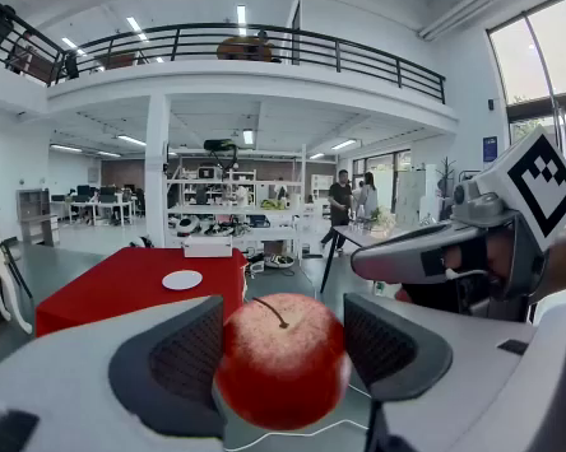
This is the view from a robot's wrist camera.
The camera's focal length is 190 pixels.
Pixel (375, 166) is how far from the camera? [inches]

About 235.3 in

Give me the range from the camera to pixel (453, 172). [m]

About 3.065 m

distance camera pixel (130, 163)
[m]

About 5.571 m

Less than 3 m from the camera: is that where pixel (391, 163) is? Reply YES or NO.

NO

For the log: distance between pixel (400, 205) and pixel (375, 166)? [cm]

About 228.0 cm

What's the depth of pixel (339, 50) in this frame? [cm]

About 237.2 cm

